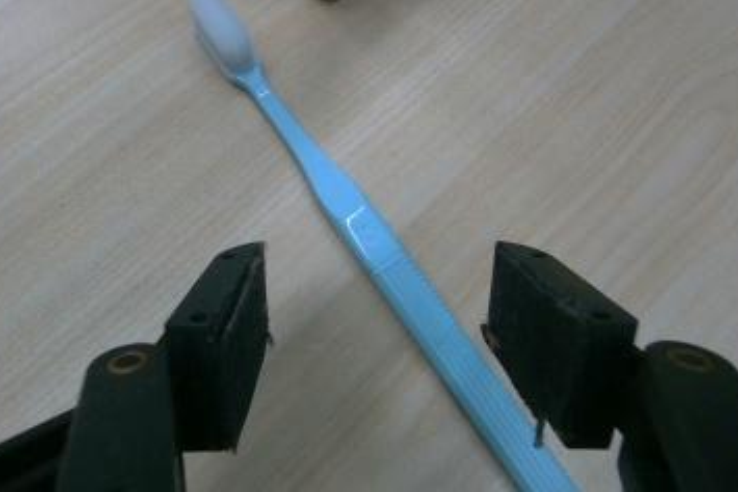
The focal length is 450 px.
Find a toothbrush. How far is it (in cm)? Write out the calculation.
Location: (502, 424)
Endpoints: (359, 258), (391, 235)
Apparent span = sqrt((391 - 359)^2 + (258 - 235)^2) = 39 px
Real span ≈ 1.1 cm
Depth = focal length * real span / apparent span = 450 * 1.1 / 39 = 12.7 cm
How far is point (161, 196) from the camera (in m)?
0.134
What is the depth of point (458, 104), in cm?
14.6
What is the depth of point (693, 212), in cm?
14.1
